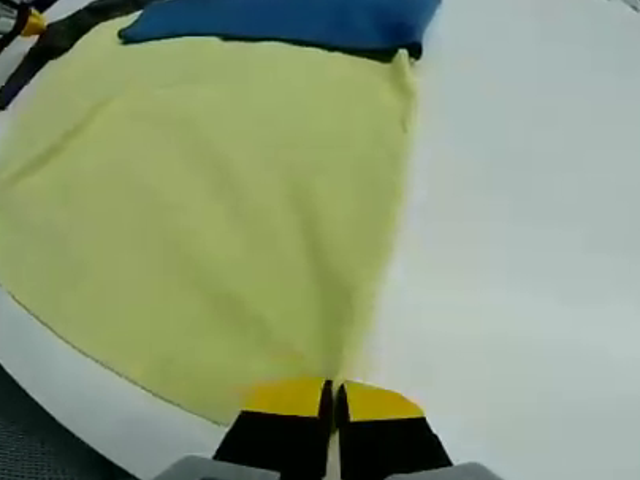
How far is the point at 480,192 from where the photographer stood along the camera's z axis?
162 millimetres

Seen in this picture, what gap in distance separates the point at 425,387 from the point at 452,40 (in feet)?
0.841

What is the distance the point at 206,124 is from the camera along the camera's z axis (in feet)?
0.608

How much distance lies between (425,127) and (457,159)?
2.7cm

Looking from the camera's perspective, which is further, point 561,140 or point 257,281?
point 561,140

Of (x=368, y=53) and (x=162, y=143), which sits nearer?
(x=162, y=143)

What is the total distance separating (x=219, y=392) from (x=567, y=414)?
0.160 m

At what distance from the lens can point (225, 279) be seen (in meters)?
0.145

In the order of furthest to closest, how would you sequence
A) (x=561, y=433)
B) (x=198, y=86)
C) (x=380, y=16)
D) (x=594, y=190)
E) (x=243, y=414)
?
(x=380, y=16) > (x=198, y=86) > (x=594, y=190) > (x=561, y=433) > (x=243, y=414)

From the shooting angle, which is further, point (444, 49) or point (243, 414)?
point (444, 49)

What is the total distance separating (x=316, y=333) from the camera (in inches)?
5.25

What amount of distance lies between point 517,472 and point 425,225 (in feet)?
0.419

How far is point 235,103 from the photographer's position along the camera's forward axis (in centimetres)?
19.2

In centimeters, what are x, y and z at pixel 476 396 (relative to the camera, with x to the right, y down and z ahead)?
(6.5, 6.7, 12.0)

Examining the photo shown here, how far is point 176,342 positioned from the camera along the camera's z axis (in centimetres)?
13.2

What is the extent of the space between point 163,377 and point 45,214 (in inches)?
5.48

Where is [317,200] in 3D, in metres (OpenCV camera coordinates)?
(-0.001, -0.019, 0.160)

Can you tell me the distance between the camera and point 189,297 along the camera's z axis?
0.463 feet

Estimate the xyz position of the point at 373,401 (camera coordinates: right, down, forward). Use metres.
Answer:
(0.016, 0.050, 0.094)

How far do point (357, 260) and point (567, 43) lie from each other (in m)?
0.354

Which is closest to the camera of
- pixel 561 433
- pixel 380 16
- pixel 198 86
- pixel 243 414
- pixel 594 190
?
pixel 243 414

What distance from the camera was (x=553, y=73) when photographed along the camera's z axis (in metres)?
0.213

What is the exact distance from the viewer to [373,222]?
6.06 inches
